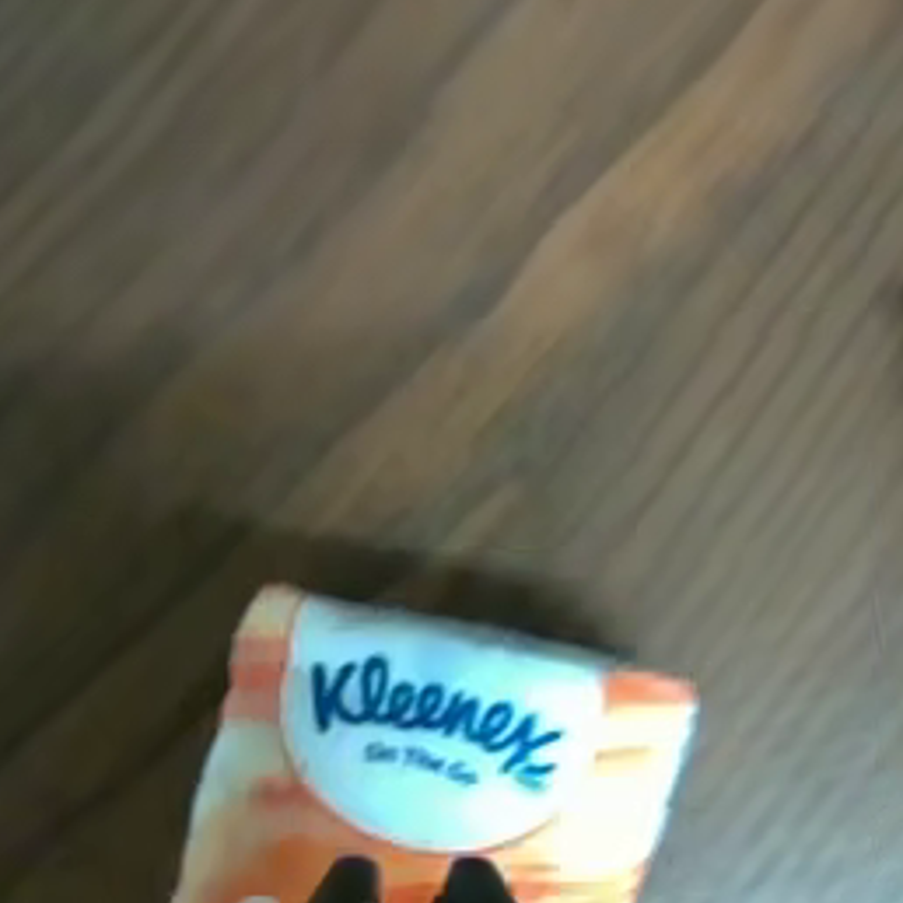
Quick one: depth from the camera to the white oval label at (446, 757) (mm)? I'd estimate 122 millimeters.
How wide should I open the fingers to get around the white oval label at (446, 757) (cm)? Roughly 3.4 centimeters.
